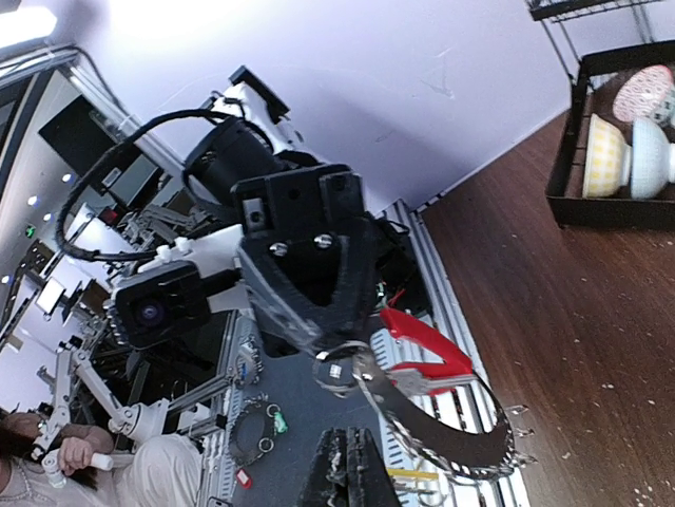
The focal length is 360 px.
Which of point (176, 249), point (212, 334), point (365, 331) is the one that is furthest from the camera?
point (212, 334)

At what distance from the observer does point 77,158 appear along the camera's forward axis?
2.051 ft

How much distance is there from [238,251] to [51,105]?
4287 mm

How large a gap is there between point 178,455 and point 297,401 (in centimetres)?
29.8

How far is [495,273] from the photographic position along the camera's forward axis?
48.4 cm

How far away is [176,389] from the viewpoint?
7.024 feet

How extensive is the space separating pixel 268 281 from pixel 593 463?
0.350 m

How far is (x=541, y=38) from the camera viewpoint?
21.53 inches

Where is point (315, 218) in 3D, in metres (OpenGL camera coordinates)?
(-0.014, 0.017, -0.184)

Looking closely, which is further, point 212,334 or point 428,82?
point 212,334

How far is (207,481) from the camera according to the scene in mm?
588

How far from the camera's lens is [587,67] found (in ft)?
1.705

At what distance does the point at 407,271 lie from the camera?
0.588 metres

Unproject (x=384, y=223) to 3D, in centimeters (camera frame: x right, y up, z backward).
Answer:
(6.1, 3.9, -51.6)

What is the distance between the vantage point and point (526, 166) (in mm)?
564

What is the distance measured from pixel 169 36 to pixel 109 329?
292.1cm

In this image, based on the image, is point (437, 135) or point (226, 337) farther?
point (226, 337)
